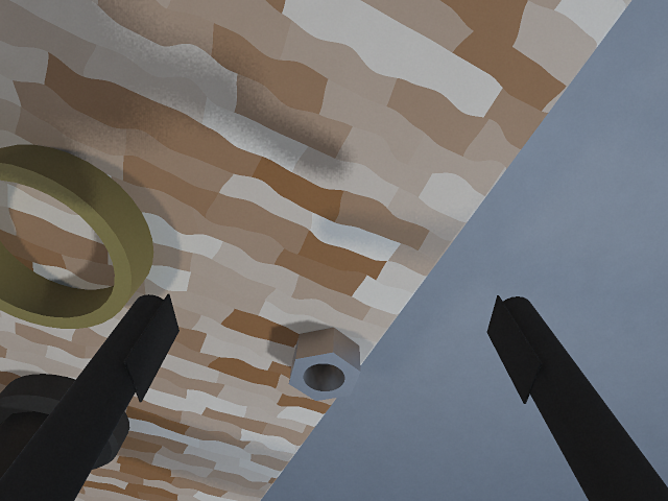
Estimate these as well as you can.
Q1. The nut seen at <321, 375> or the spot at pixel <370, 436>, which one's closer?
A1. Out of the spot at pixel <370, 436> and the nut seen at <321, 375>, closest to the camera is the nut seen at <321, 375>.

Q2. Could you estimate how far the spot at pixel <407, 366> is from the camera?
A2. From the viewpoint of this photo, the spot at pixel <407, 366> is 150 cm away.

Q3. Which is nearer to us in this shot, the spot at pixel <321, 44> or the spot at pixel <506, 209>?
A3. Weighing the spot at pixel <321, 44> against the spot at pixel <506, 209> for camera distance, the nearer is the spot at pixel <321, 44>.

